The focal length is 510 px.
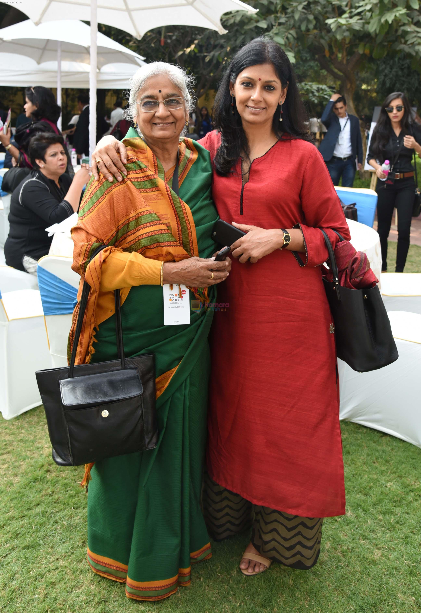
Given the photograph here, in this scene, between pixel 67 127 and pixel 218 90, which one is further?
pixel 67 127

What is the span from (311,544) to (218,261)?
46.7 inches

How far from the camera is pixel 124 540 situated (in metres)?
2.03

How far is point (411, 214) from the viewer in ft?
19.7

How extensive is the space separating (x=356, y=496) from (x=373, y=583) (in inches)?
21.2

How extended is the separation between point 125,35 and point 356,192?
1002 cm

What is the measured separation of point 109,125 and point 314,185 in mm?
10270

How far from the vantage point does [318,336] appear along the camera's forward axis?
6.37 ft

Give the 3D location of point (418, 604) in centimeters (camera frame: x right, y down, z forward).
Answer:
(82, 117, 201)

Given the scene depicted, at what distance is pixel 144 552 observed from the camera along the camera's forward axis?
77.2 inches

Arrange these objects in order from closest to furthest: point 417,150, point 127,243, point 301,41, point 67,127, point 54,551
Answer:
point 127,243 < point 54,551 < point 417,150 < point 301,41 < point 67,127

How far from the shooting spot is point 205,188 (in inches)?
75.4

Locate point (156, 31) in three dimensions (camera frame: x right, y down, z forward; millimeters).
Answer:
(-1193, -6130, 11422)

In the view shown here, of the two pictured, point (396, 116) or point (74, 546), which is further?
point (396, 116)

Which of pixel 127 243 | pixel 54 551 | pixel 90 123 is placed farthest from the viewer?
pixel 90 123

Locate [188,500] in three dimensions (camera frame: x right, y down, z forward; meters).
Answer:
(-0.08, 0.76, 2.01)

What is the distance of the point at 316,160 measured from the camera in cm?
185

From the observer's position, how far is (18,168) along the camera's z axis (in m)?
4.83

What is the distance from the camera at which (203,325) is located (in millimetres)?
1937

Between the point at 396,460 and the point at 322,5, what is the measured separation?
814cm

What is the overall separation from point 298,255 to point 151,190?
1.89 feet

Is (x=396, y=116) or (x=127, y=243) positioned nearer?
(x=127, y=243)

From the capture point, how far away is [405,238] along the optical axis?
599 centimetres
